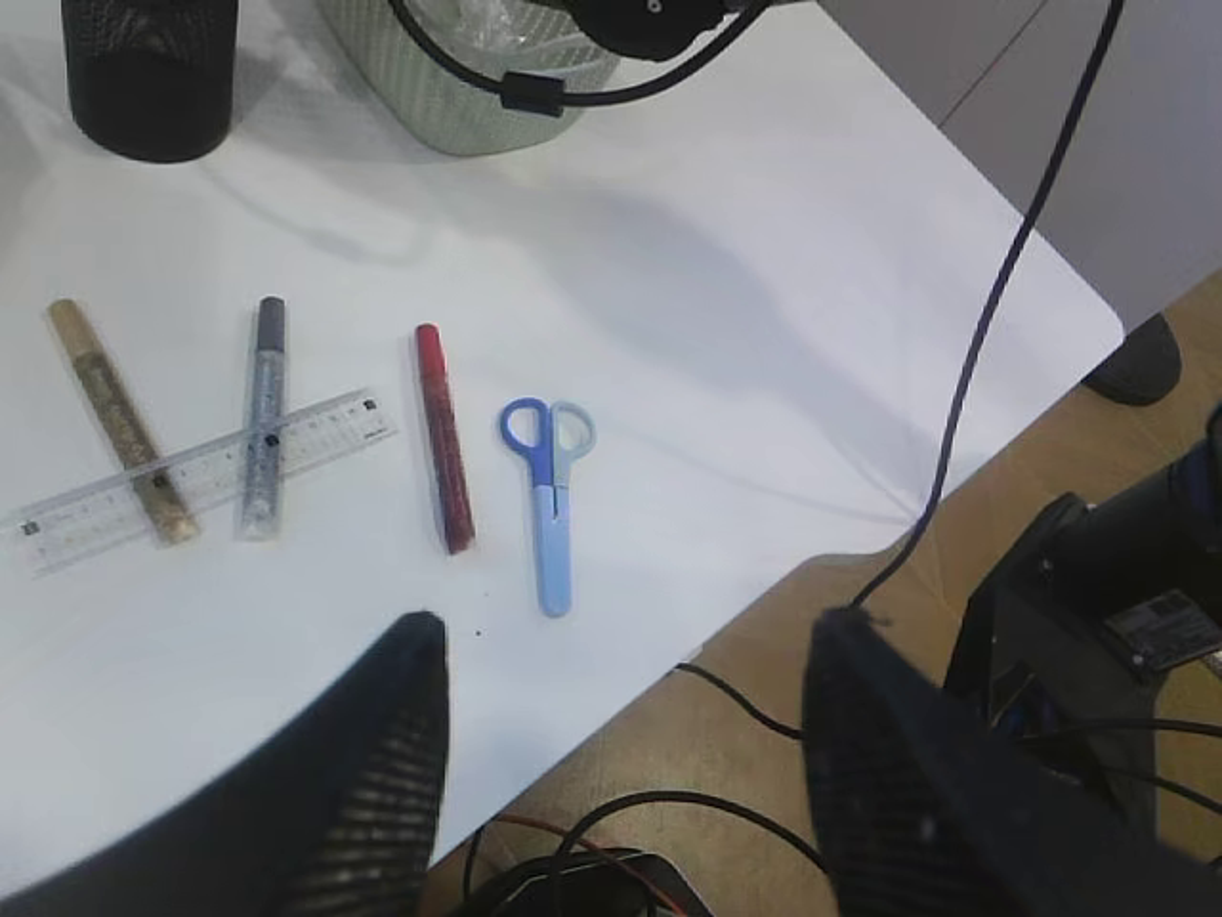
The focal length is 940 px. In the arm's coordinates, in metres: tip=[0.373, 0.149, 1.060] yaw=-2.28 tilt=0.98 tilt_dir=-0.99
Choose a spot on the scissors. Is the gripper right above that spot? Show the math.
Scissors: at (548, 459)
Spot straight below the gripper: (312, 901)
Error right in the picture ~ 0.085 m
Error up in the picture ~ 0.210 m
Picture right, in the arm's axes = (cos(yaw), sin(yaw)) = (cos(-2.28), sin(-2.28)) = (-0.651, -0.759)
Picture up, in the arm's axes = (-sin(yaw), cos(yaw)) = (0.759, -0.651)
Move = error right * picture right + error up * picture up = 0.085 * (-0.651, -0.759) + 0.210 * (0.759, -0.651) = (0.104, -0.201) m
Goal = tip + move = (0.373, 0.149) + (0.104, -0.201) = (0.477, -0.052) m
Distance to move = sqrt(0.104**2 + (-0.201)**2) = 0.226 m
Lined up (within 0.02 m)? 0.226 >= 0.02, so no
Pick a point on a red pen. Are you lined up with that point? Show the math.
Red pen: at (440, 409)
Spot straight below the gripper: (312, 901)
Error right in the picture ~ 0.023 m
Error up in the picture ~ 0.223 m
Picture right, in the arm's axes = (cos(yaw), sin(yaw)) = (cos(-2.28), sin(-2.28)) = (-0.651, -0.759)
Picture up, in the arm's axes = (-sin(yaw), cos(yaw)) = (0.759, -0.651)
Move = error right * picture right + error up * picture up = 0.023 * (-0.651, -0.759) + 0.223 * (0.759, -0.651) = (0.154, -0.163) m
Goal = tip + move = (0.373, 0.149) + (0.154, -0.163) = (0.527, -0.014) m
Distance to move = sqrt(0.154**2 + (-0.163)**2) = 0.224 m
Lined up (within 0.02 m)? 0.224 >= 0.02, so no
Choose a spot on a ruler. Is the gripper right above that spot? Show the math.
Ruler: at (62, 530)
Spot straight below the gripper: (312, 901)
Error right in the picture ~ -0.121 m
Error up in the picture ~ 0.132 m
Picture right, in the arm's axes = (cos(yaw), sin(yaw)) = (cos(-2.28), sin(-2.28)) = (-0.651, -0.759)
Picture up, in the arm's axes = (-sin(yaw), cos(yaw)) = (0.759, -0.651)
Move = error right * picture right + error up * picture up = -0.121 * (-0.651, -0.759) + 0.132 * (0.759, -0.651) = (0.179, 0.006) m
Goal = tip + move = (0.373, 0.149) + (0.179, 0.006) = (0.552, 0.155) m
Distance to move = sqrt(0.179**2 + 0.006**2) = 0.179 m
Lined up (within 0.02 m)? 0.179 >= 0.02, so no
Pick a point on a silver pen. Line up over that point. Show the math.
Silver pen: at (260, 495)
Spot straight below the gripper: (312, 901)
Error right in the picture ~ -0.050 m
Error up in the picture ~ 0.158 m
Picture right, in the arm's axes = (cos(yaw), sin(yaw)) = (cos(-2.28), sin(-2.28)) = (-0.651, -0.759)
Picture up, in the arm's axes = (-sin(yaw), cos(yaw)) = (0.759, -0.651)
Move = error right * picture right + error up * picture up = -0.050 * (-0.651, -0.759) + 0.158 * (0.759, -0.651) = (0.152, -0.065) m
Goal = tip + move = (0.373, 0.149) + (0.152, -0.065) = (0.525, 0.084) m
Distance to move = sqrt(0.152**2 + (-0.065)**2) = 0.165 m
Lined up before the move (within 0.02 m)? 0.165 >= 0.02, so no
